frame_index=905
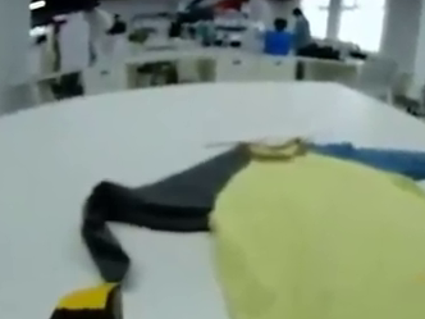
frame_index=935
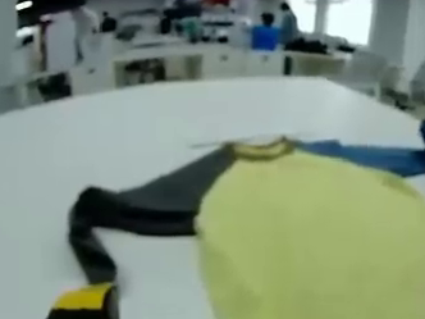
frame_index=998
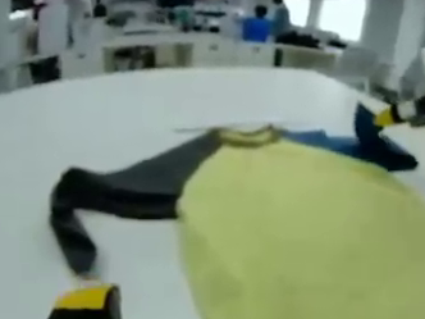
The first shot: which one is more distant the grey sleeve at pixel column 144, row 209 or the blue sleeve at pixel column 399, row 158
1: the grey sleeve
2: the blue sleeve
2
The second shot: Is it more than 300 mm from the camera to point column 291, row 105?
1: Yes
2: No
1
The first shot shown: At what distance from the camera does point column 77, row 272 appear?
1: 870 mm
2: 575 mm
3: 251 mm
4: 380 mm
3
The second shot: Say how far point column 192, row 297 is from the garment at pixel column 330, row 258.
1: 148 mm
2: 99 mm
1
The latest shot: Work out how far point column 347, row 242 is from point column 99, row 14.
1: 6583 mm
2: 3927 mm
1
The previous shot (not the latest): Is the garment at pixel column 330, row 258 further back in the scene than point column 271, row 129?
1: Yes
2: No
2
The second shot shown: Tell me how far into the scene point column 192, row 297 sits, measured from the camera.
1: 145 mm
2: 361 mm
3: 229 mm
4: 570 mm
3
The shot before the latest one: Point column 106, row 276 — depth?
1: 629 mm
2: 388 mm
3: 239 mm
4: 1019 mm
3
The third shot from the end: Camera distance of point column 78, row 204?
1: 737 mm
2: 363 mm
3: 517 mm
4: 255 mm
2
